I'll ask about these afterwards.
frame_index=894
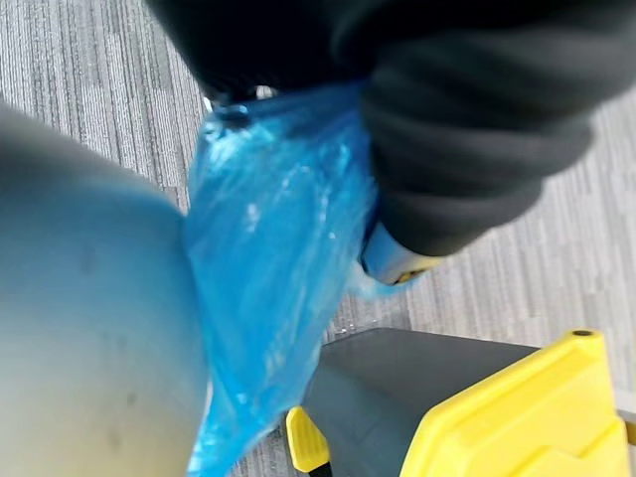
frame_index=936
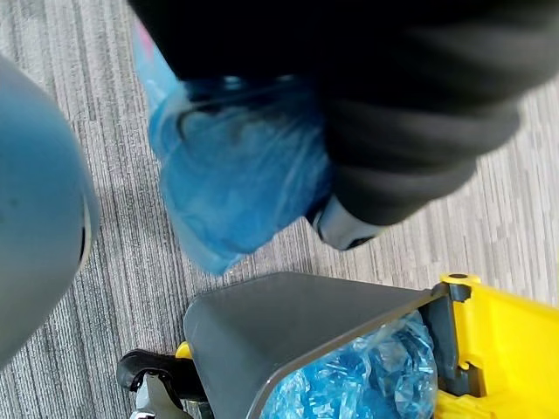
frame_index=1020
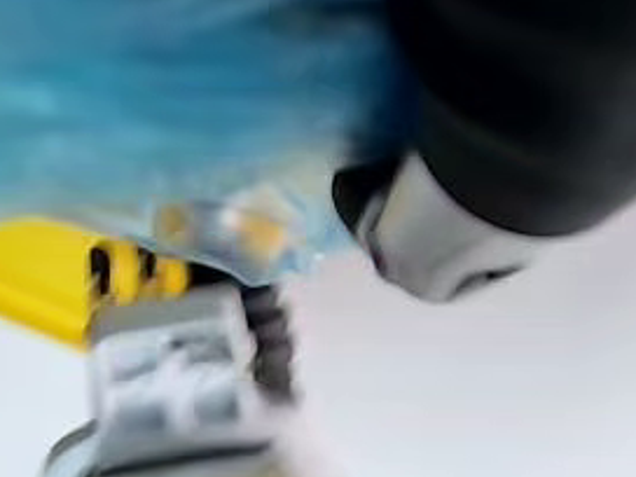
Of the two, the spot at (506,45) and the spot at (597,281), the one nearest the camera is the spot at (506,45).
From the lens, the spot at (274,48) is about 0.09 m away.
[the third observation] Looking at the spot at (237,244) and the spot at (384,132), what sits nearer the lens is the spot at (384,132).
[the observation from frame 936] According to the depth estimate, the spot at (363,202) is 0.07 m from the camera.
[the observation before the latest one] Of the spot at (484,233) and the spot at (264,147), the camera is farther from the spot at (484,233).
